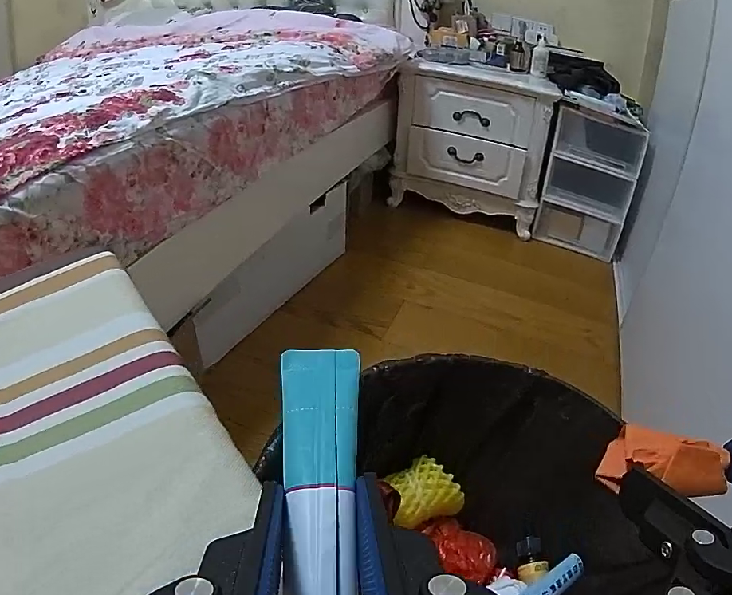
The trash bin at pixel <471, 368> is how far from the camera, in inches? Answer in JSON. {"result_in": 13.3}
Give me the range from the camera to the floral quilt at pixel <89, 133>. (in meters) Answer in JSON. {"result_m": 0.595}
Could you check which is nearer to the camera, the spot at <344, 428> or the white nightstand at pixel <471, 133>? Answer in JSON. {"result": "spot at <344, 428>"}
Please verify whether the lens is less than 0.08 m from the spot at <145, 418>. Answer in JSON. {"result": false}
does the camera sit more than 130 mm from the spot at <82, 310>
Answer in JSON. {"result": true}
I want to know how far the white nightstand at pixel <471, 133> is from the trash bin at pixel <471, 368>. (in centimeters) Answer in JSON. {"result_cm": 141.2}
